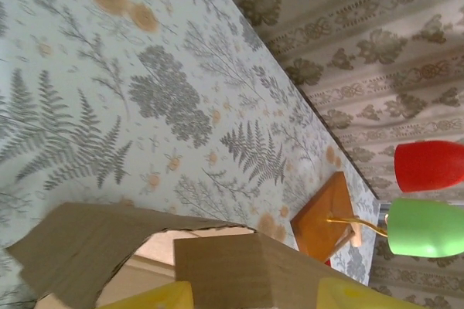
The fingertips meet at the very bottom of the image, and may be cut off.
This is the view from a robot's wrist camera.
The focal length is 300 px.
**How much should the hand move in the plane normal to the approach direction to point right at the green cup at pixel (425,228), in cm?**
It's 22.7 cm right and 15.1 cm down in the gripper's frame.

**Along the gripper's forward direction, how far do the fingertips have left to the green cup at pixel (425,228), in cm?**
It's 25.8 cm.

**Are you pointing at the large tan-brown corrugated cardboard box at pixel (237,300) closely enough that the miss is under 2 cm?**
No.

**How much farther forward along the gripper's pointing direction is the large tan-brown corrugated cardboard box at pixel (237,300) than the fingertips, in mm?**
Estimated 37 mm.

